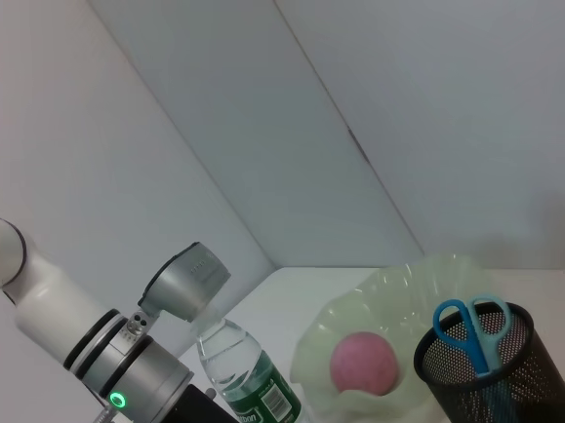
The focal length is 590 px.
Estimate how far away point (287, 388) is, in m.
0.582
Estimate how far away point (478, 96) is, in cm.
52.7
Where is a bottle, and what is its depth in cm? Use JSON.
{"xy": [240, 370], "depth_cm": 55.8}
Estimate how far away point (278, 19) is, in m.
0.652
